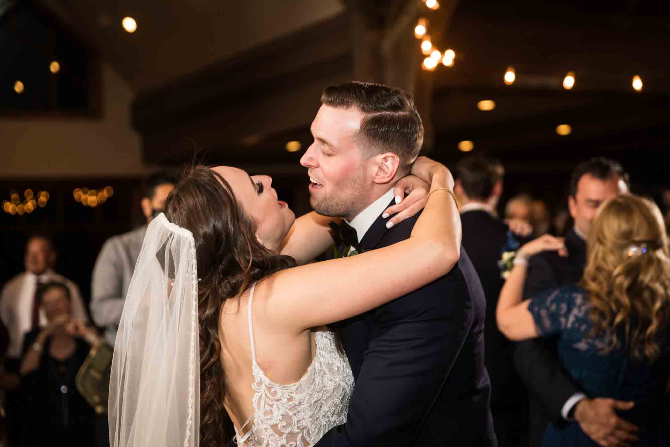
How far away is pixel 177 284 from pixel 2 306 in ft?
16.1

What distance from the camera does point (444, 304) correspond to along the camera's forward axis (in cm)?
158

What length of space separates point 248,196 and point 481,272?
6.15 ft

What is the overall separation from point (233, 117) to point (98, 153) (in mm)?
3363

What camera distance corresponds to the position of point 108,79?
9477 millimetres

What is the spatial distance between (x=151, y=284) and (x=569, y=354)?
1.51 meters

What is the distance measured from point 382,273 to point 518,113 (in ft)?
21.5

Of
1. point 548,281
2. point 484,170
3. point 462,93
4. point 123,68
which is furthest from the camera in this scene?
point 123,68

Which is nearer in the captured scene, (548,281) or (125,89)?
(548,281)

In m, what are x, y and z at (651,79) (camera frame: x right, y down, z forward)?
(2.54, -1.15, 5.09)

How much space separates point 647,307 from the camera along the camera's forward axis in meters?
2.20

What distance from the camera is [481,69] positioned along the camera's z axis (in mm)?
4598

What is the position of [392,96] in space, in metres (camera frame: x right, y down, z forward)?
(0.16, -0.35, 1.77)

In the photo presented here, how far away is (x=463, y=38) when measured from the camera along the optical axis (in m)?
4.61

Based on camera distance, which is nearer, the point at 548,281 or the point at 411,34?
the point at 548,281

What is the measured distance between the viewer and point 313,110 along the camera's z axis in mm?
5336

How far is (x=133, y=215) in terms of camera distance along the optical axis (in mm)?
9633

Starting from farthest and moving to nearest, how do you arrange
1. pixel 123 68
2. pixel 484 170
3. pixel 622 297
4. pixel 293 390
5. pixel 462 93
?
pixel 123 68, pixel 462 93, pixel 484 170, pixel 622 297, pixel 293 390

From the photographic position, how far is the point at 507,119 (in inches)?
315

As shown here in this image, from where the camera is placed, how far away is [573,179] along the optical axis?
10.8 ft

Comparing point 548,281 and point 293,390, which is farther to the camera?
point 548,281

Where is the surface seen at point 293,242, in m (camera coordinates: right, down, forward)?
(-0.14, 0.07, 2.21)

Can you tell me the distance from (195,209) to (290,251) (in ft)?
1.86
